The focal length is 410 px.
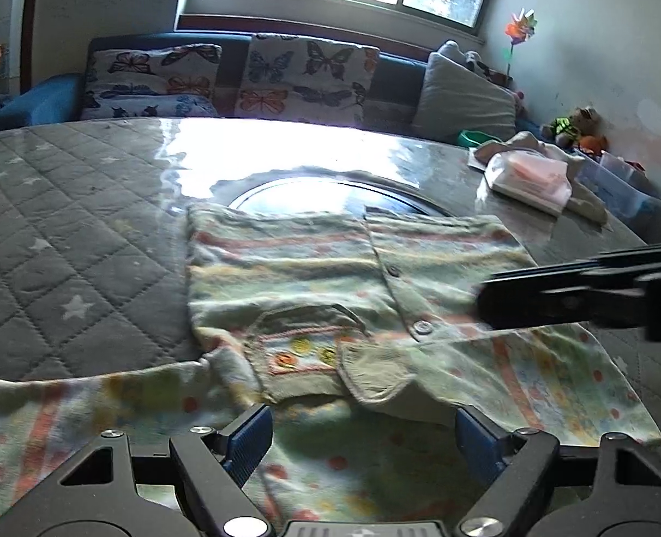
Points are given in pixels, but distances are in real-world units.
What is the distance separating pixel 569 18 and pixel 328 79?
159.4 cm

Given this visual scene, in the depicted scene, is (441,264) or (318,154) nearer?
(441,264)

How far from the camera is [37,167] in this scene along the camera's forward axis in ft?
1.329

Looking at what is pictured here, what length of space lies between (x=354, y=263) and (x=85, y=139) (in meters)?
0.448

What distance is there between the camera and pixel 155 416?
188 millimetres

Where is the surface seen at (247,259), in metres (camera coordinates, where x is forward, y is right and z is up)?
(0.319, -0.066, 0.008)

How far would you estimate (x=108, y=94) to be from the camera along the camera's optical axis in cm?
148.0

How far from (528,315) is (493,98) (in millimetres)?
2300

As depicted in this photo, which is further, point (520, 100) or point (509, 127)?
point (520, 100)

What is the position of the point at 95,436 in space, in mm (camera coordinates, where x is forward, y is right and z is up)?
(170, -123, -81)

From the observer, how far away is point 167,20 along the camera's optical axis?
1.640 metres

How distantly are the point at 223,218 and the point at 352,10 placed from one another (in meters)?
2.631

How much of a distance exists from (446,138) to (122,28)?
1775mm

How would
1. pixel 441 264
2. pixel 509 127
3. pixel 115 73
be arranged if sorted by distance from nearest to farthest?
pixel 441 264 < pixel 115 73 < pixel 509 127

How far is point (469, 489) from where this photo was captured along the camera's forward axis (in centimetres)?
17.4

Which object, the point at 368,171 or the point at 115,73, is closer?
the point at 368,171

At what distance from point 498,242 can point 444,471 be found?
0.303m

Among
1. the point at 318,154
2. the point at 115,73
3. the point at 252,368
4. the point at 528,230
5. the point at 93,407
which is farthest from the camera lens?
the point at 115,73

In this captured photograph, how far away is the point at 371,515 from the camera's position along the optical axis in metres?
0.159

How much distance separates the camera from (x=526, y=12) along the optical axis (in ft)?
6.263

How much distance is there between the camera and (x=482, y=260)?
393 millimetres

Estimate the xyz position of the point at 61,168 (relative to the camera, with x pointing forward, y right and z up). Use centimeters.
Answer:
(40.8, -33.0, 13.1)

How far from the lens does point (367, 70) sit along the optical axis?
1.842 m
